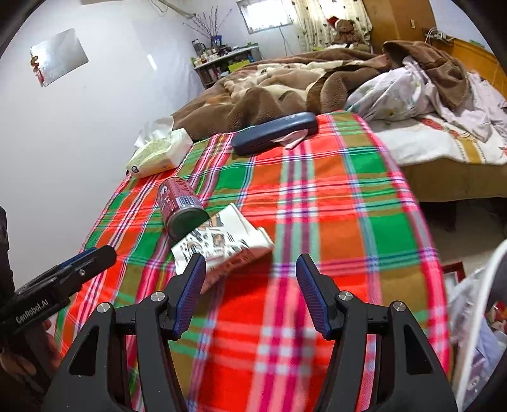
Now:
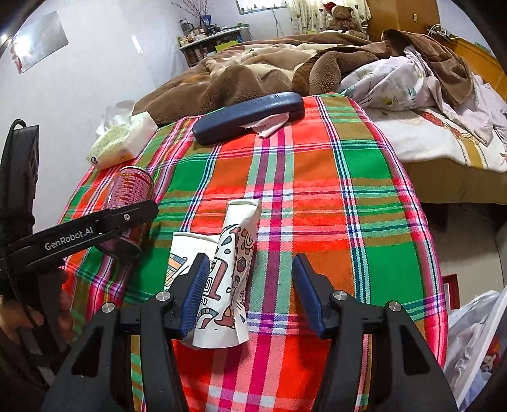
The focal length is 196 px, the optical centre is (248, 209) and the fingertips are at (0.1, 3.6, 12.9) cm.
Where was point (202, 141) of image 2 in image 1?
[240, 153]
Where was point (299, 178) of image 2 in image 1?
[319, 176]
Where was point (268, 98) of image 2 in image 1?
[289, 118]
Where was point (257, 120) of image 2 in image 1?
[282, 136]
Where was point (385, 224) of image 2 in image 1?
[383, 202]
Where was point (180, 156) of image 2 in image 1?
[222, 164]
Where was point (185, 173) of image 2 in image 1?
[229, 176]
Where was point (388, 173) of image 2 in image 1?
[384, 168]
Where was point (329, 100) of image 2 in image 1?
[337, 117]
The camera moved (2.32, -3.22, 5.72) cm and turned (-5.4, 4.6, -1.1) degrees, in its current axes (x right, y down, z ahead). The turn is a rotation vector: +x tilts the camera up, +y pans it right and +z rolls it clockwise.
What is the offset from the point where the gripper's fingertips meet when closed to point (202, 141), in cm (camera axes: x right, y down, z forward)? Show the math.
Same point in image 1: (240, 153)
Lens distortion: too large to triangulate
Depth ≈ 23.3 cm
Right of the camera ≈ -5.9 cm
Down from the camera ≈ -8.6 cm
Offset = (right, down, depth) − fingertips = (-5.9, -8.6, 23.3) − (0.1, 3.6, 12.9) = (-6.0, -12.2, 10.4) cm
Would closing now pinch that exact spot? no
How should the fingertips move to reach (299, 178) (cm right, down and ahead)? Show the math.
Same point in image 1: (319, 176)
Lens distortion: too large to triangulate
Depth ≈ 16.6 cm
Right of the camera ≈ 4.5 cm
Down from the camera ≈ -2.7 cm
Offset = (right, down, depth) − fingertips = (4.5, -2.7, 16.6) − (0.1, 3.6, 12.9) = (4.4, -6.3, 3.7) cm
Would closing now pinch that exact spot? no
